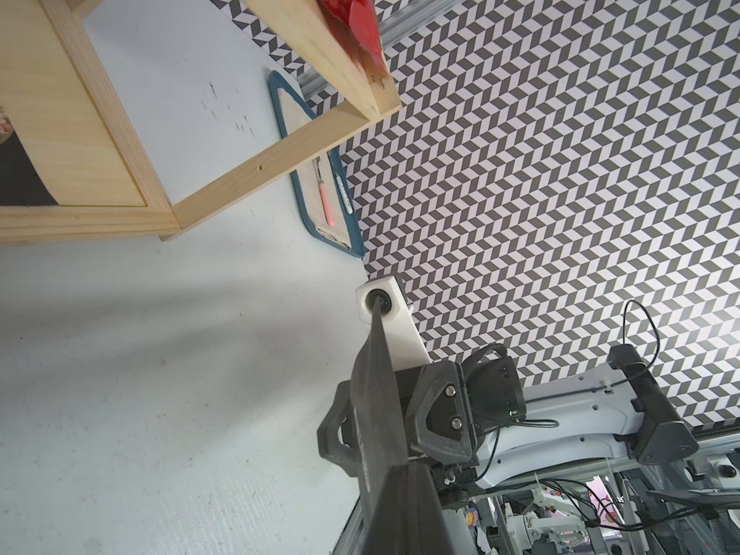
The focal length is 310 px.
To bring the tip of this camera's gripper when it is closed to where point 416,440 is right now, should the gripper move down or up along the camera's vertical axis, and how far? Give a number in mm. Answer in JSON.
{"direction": "down", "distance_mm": 35}

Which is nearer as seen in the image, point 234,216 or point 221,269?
point 221,269

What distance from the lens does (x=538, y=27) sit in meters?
0.64

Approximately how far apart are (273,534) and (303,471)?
0.219 ft

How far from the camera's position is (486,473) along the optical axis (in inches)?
14.89

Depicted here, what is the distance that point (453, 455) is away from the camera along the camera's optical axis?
19.8cm

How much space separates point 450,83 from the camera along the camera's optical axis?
70.2cm

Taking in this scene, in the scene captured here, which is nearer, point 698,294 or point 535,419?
point 535,419

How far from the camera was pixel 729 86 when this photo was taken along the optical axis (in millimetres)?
548

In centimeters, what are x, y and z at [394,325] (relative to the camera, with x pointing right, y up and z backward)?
(2.3, -3.8, -25.6)

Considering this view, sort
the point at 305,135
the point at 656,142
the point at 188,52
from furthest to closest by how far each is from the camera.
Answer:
the point at 656,142, the point at 188,52, the point at 305,135

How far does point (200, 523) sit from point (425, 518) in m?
0.26

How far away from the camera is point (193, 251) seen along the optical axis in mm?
320

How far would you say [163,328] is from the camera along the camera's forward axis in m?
0.27

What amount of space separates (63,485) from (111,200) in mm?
173

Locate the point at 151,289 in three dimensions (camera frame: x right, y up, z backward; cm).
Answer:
(-17.7, -1.1, -26.8)

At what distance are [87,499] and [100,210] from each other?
0.562 ft

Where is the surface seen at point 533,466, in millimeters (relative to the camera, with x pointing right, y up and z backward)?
(210, -227, -372)

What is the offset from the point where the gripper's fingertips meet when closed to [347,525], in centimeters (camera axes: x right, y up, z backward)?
(-3.5, -24.1, -29.1)

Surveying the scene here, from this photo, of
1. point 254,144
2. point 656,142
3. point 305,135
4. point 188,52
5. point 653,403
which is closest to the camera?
point 305,135

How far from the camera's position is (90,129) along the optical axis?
25.2cm

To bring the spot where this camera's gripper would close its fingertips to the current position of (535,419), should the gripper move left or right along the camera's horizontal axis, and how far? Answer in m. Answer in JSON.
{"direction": "right", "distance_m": 0.181}

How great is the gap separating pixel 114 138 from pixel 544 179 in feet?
2.33

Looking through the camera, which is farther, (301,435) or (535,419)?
(301,435)

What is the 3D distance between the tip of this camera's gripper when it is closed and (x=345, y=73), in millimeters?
176

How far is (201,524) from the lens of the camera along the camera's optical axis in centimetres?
23.3

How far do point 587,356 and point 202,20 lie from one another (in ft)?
3.00
